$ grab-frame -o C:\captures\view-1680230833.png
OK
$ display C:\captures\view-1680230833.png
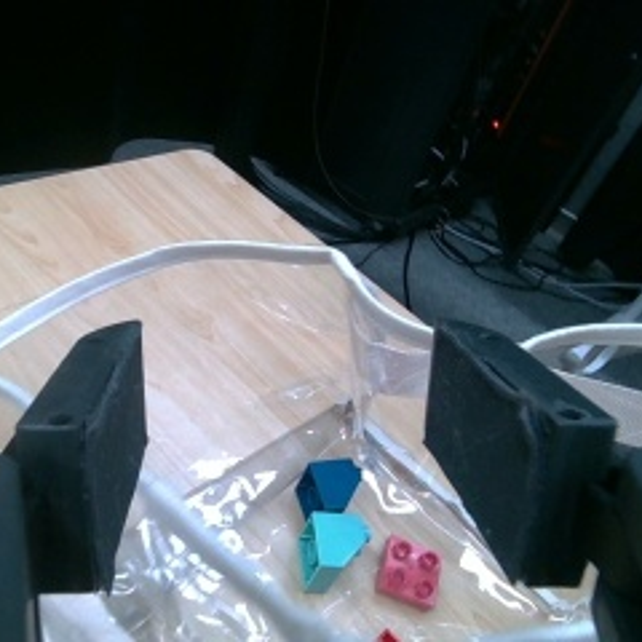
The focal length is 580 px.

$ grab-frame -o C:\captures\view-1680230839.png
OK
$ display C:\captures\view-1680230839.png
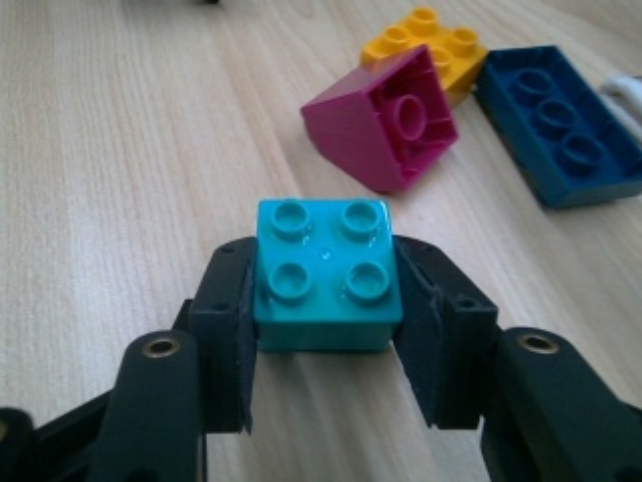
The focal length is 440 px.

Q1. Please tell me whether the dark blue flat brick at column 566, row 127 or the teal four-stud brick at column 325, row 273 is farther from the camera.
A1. The dark blue flat brick.

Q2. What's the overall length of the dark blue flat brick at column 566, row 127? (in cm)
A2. Approximately 6 cm.

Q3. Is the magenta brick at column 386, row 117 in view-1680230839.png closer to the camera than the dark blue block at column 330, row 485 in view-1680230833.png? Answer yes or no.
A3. Yes.

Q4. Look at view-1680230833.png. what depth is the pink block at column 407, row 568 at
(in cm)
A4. Approximately 33 cm.

